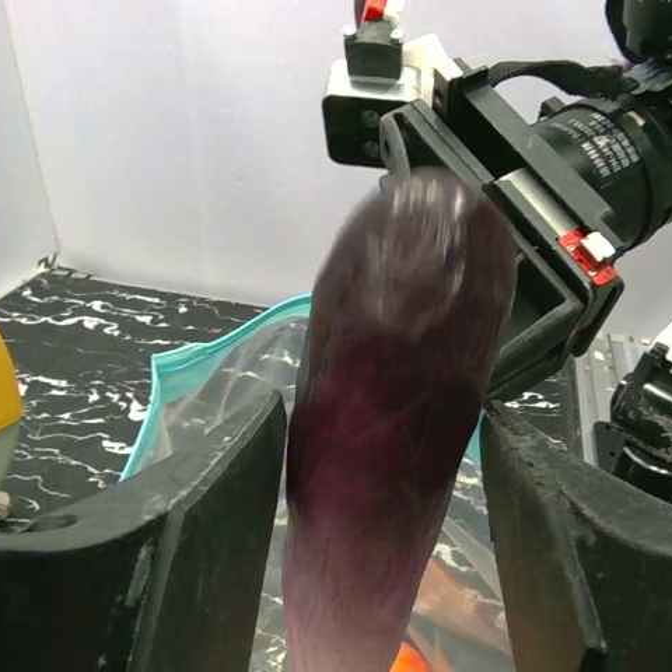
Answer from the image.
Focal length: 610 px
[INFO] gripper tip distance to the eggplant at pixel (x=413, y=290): 4.8 cm
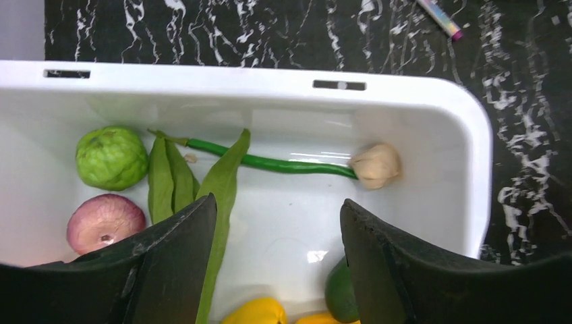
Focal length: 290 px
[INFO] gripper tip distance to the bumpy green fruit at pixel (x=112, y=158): 22.7 cm
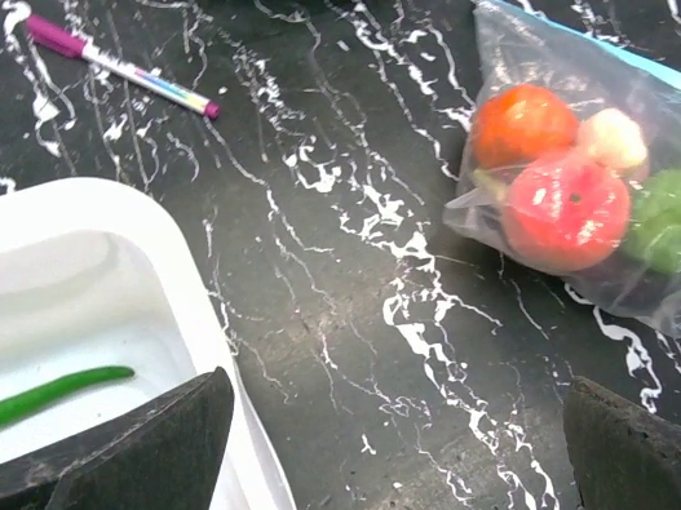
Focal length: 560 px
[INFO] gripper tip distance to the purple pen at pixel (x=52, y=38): 40.4 cm
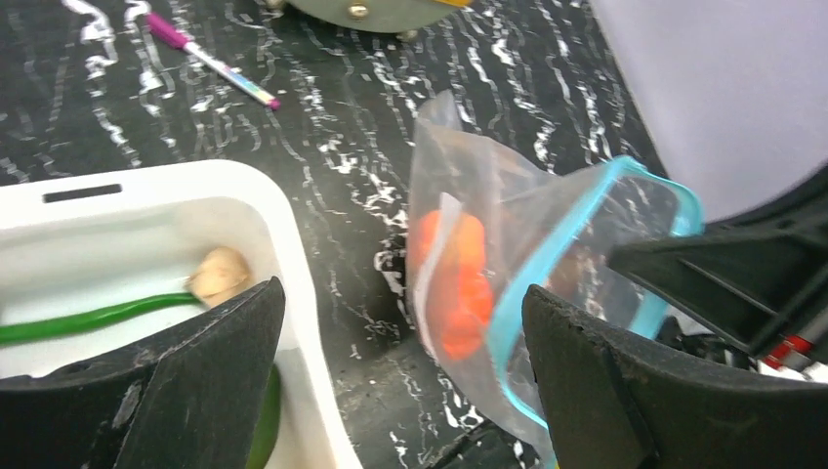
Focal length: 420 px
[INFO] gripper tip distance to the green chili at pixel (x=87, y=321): 30.6 cm
